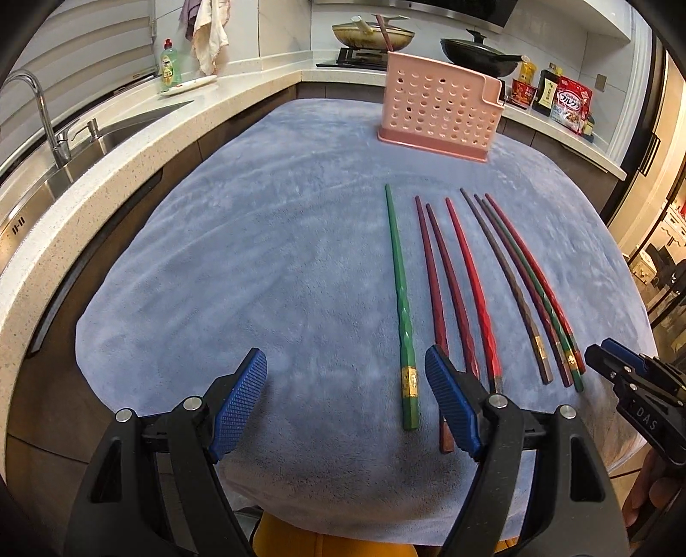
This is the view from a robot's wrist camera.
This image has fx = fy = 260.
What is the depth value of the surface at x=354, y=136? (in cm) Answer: approximately 36.4 centimeters
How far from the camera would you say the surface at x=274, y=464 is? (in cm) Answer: approximately 11.4 centimeters
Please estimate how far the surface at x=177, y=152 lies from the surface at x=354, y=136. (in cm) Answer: approximately 26.8 centimeters
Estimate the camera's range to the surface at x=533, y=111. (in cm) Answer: approximately 69.1 centimeters
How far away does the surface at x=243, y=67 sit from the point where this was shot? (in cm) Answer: approximately 61.3 centimeters
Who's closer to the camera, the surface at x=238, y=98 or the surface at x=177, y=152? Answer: the surface at x=177, y=152
